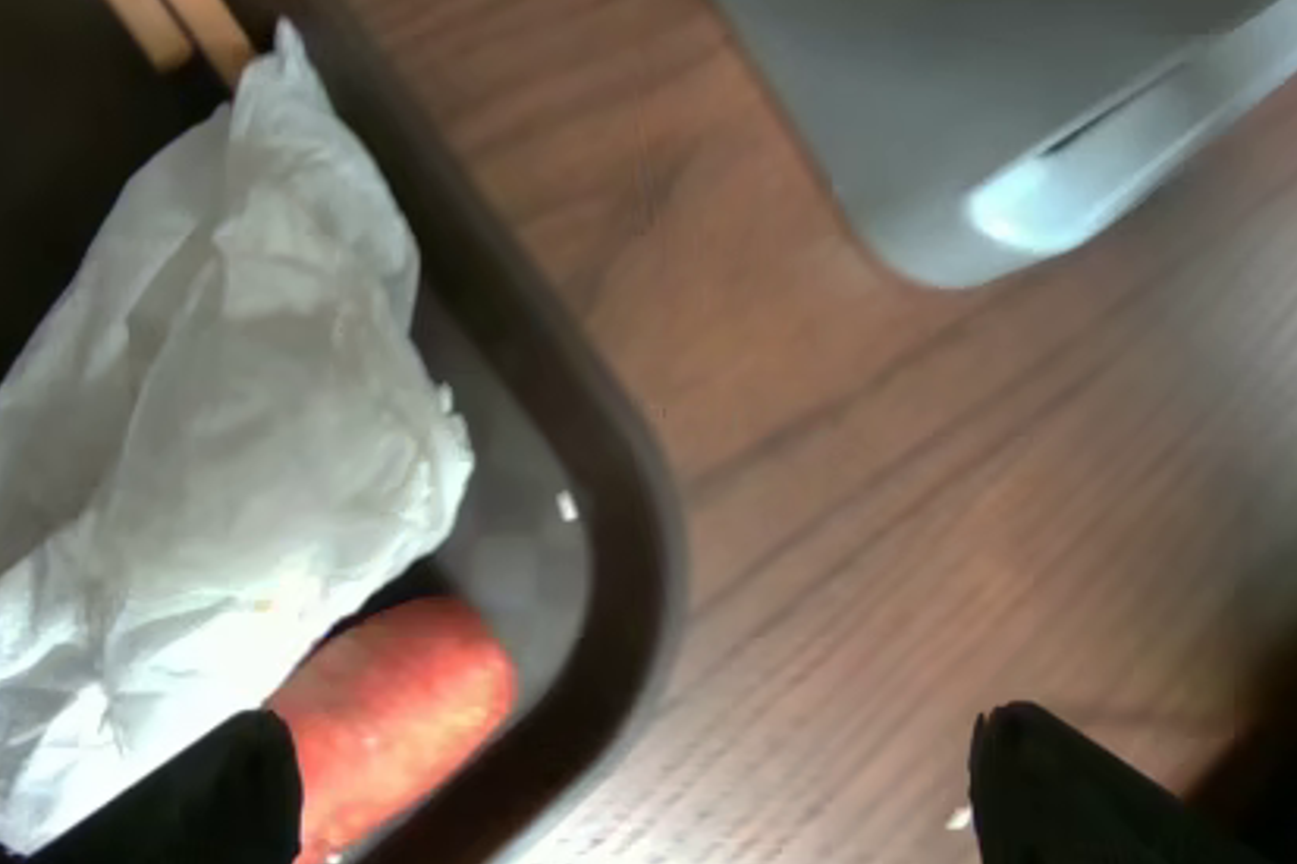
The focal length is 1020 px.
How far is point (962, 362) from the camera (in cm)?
23.3
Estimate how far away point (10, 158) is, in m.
0.17
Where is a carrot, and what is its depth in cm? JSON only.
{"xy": [390, 702], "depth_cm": 15.5}
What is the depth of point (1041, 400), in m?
0.24
